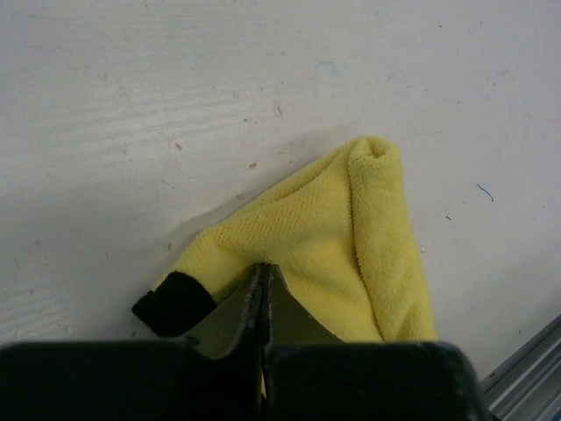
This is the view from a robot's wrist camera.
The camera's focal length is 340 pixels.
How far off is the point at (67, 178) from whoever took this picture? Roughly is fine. 118mm.
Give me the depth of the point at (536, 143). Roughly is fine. 276mm.
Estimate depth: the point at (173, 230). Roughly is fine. 136mm.
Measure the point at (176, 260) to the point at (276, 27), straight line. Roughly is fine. 114mm.
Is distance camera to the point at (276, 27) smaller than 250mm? Yes.
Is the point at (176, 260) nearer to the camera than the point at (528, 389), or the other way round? The point at (176, 260).
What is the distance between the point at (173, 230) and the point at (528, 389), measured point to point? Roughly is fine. 311mm.
